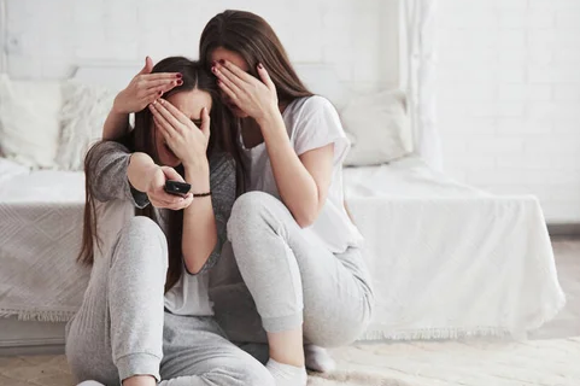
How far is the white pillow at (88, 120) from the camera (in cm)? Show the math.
Endpoints: (88, 84), (80, 171)
Physical size: about 37.8 cm
Size in the image = sqrt((88 - 80)^2 + (171 - 84)^2) = 87 px
Focal length: about 850 px
Depth = focal length * physical size / size in the image = 850 * 37.8 / 87 = 369.3 cm
